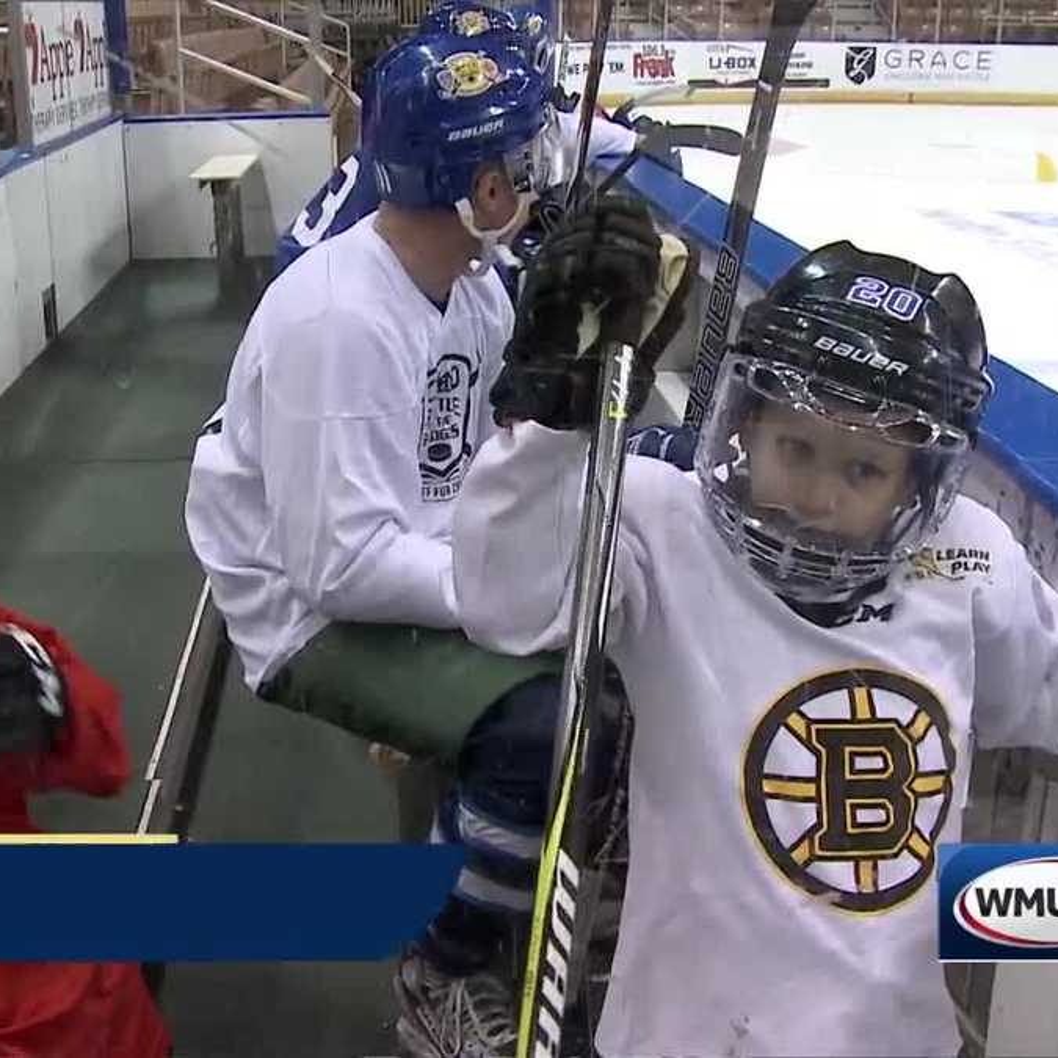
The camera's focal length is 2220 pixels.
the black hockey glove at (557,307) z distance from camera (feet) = 6
